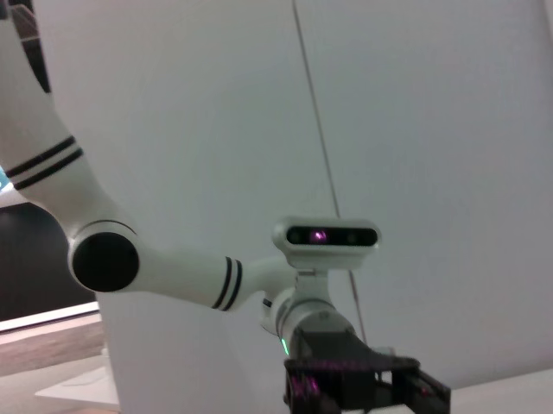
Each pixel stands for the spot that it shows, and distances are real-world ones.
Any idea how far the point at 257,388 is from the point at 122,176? 39.9 centimetres.
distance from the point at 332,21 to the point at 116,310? 56.5 centimetres.
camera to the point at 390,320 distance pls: 84.6 centimetres.
